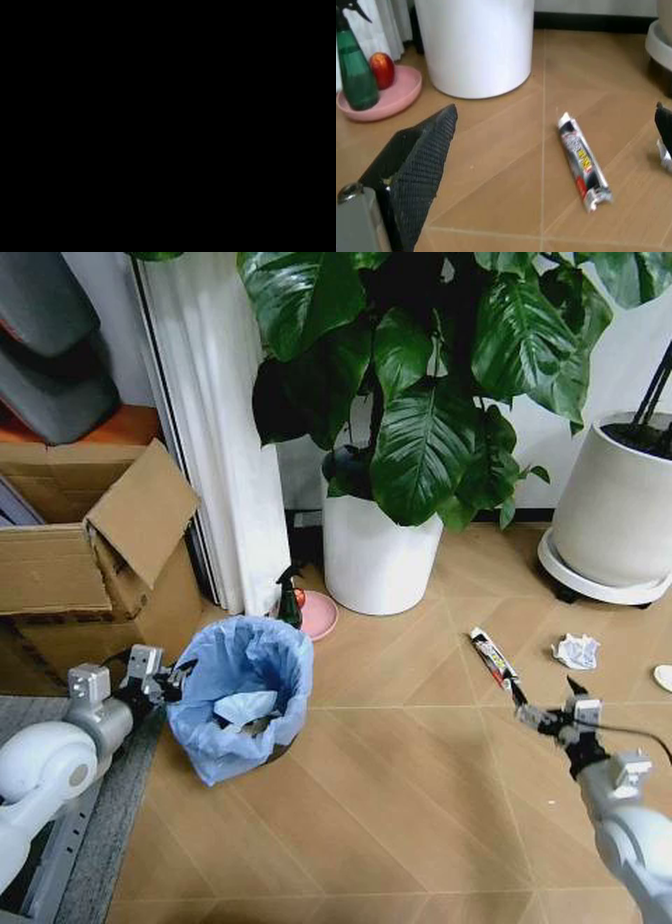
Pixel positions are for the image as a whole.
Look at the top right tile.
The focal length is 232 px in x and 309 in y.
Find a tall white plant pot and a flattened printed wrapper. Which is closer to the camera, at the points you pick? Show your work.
Tall white plant pot: at (472, 5), depth ≈ 55.8 cm
Flattened printed wrapper: at (584, 162), depth ≈ 46.8 cm
Compare the depths: 46.8 < 55.8
Closer to the camera: flattened printed wrapper
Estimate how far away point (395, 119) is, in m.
0.602
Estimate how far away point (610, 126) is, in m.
0.600
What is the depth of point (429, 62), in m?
0.679
